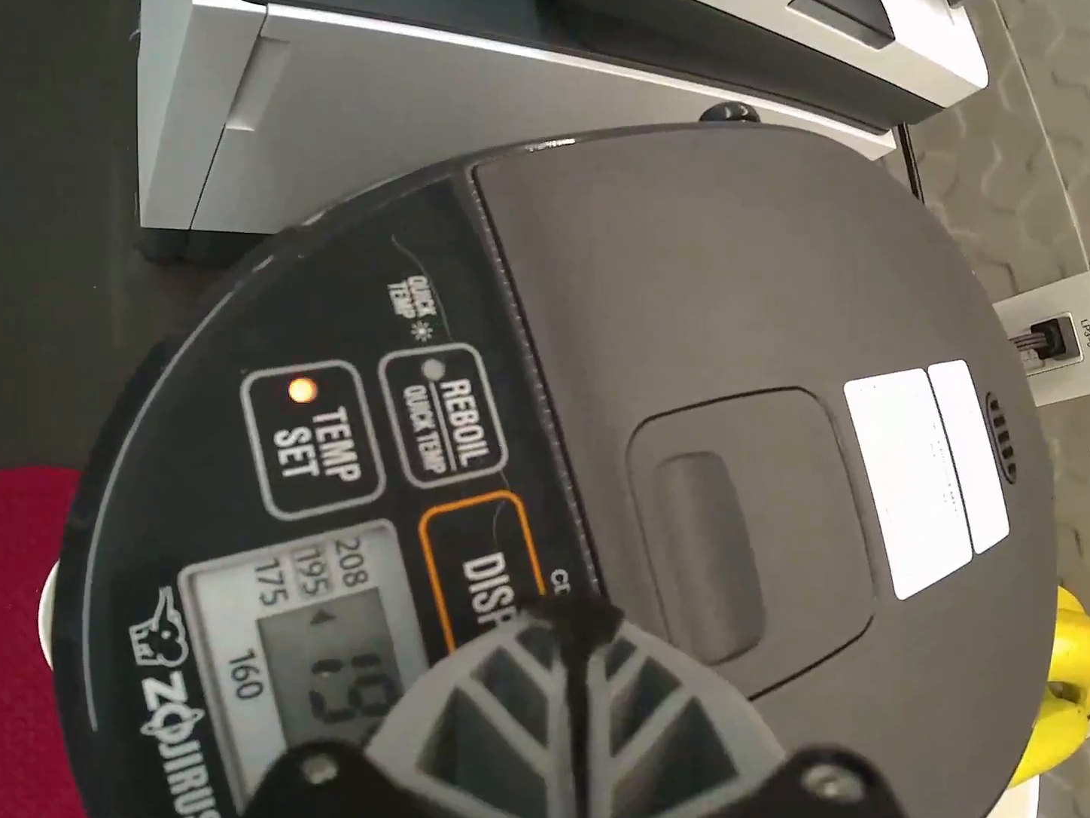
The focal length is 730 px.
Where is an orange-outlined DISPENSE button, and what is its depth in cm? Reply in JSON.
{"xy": [477, 545], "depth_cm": 11.7}
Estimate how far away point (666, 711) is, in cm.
8.3
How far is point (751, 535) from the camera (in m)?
0.145
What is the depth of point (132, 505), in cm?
9.3
